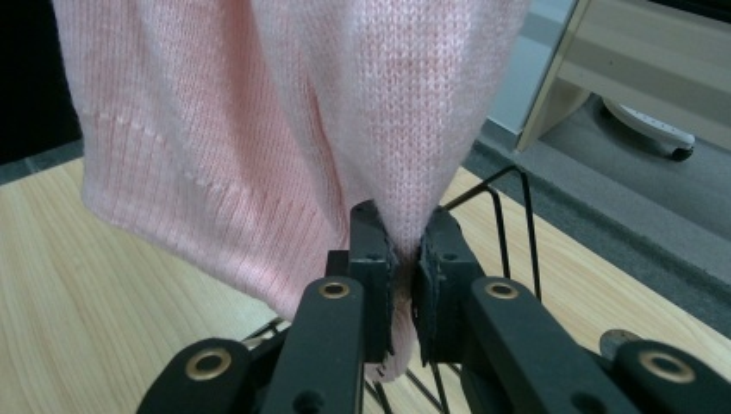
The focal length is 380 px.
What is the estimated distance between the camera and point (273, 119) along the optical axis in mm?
141

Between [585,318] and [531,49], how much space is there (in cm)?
114.4

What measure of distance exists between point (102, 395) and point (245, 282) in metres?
0.206

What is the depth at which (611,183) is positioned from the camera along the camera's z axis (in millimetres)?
1366

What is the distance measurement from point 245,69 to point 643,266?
1.339 m

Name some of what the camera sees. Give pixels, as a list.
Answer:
- pink beanie (285,130)

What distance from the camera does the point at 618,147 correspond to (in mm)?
1521

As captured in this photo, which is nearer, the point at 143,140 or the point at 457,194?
the point at 143,140

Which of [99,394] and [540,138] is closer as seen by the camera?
[99,394]

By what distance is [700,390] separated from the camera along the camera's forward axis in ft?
0.164

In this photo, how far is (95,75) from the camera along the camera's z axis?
0.134 m

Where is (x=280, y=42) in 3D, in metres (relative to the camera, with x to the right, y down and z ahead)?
(-0.023, -0.044, 0.100)

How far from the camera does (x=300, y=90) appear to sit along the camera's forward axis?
0.355ft

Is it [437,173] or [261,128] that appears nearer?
[437,173]

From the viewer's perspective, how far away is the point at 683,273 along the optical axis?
1.106 meters

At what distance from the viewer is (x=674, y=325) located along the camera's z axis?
1.110 ft

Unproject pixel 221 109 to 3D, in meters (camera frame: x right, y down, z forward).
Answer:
(-0.053, -0.036, 0.138)

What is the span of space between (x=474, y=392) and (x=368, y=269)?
0.100 feet
